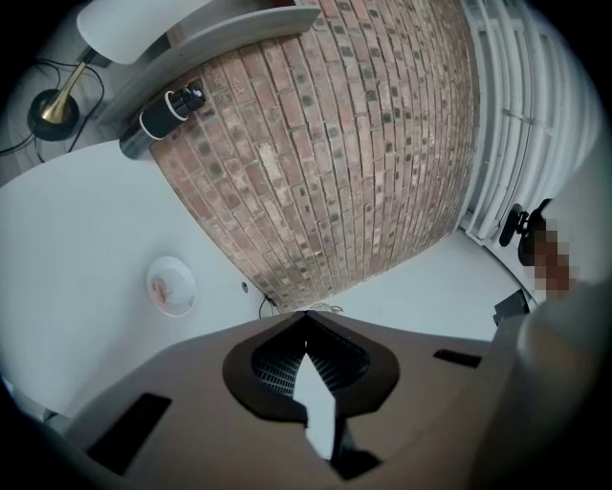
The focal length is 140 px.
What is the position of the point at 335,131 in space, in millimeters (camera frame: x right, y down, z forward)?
(102, -365, 400)

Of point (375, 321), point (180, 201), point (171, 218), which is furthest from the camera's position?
point (375, 321)

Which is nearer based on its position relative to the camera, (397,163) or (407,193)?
(397,163)

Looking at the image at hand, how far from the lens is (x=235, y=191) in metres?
0.45

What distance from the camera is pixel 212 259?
492mm

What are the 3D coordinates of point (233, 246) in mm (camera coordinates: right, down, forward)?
(-298, 15, 578)

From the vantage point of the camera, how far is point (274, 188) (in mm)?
476

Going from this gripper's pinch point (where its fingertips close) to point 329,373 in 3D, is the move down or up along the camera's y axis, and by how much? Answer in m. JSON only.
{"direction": "down", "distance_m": 0.036}

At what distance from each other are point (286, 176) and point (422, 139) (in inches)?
25.29

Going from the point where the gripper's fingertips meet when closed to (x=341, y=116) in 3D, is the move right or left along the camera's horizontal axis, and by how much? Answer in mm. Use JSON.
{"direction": "right", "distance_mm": 114}

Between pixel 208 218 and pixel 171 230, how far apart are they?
6.09 inches

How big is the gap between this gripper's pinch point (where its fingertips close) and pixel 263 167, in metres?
0.45

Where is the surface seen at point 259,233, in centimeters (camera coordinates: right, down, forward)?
(-18.0, -4.0, 57.1)

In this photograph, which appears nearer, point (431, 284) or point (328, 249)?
point (328, 249)

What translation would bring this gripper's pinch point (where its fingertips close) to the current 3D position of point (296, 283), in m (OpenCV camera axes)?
(-0.051, 0.194, 0.743)

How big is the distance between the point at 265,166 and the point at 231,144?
0.405 ft

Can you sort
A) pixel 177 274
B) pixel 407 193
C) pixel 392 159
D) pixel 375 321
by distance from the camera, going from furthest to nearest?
pixel 375 321
pixel 407 193
pixel 392 159
pixel 177 274

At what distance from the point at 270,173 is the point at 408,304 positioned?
1.22 meters

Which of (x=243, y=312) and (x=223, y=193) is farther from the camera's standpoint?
(x=243, y=312)

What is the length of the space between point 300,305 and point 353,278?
1.450ft

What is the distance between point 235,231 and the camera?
536 millimetres

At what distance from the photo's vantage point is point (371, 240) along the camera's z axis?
2.559 feet

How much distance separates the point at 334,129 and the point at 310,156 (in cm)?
12.1

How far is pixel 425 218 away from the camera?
802 mm

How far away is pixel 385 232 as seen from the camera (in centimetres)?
76.6

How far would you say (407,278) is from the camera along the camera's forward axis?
1006 mm

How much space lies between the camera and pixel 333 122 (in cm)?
37.9
